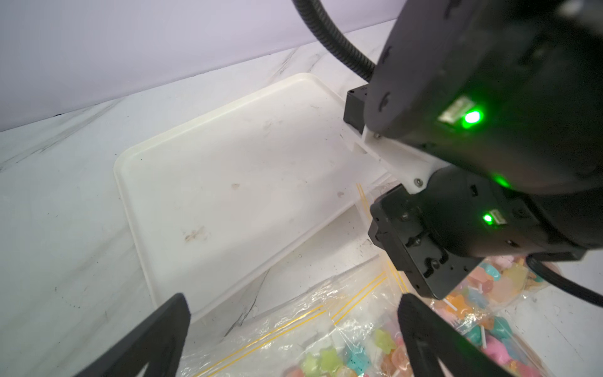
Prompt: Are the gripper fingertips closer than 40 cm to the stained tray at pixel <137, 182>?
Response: yes

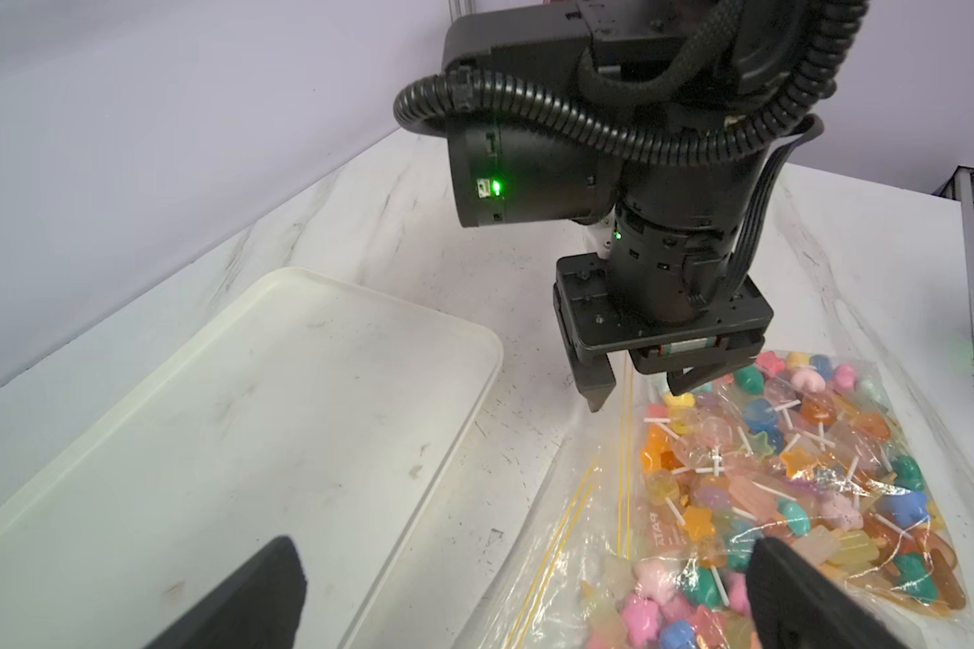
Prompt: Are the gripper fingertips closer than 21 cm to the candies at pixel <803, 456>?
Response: no

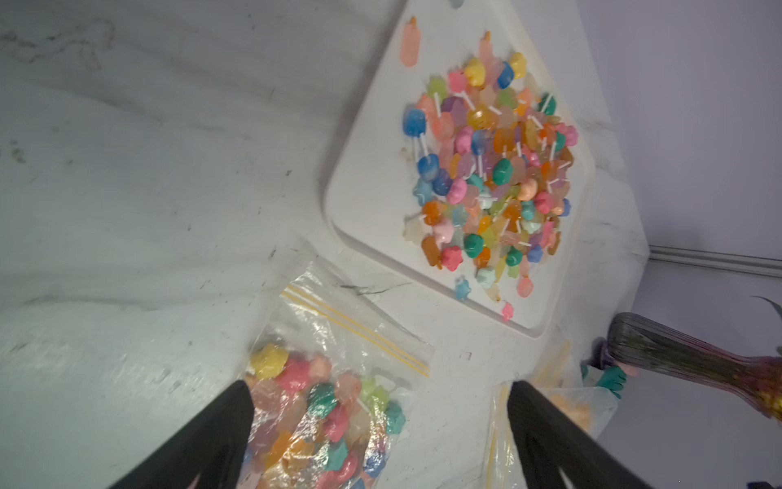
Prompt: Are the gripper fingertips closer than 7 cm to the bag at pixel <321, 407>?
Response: no

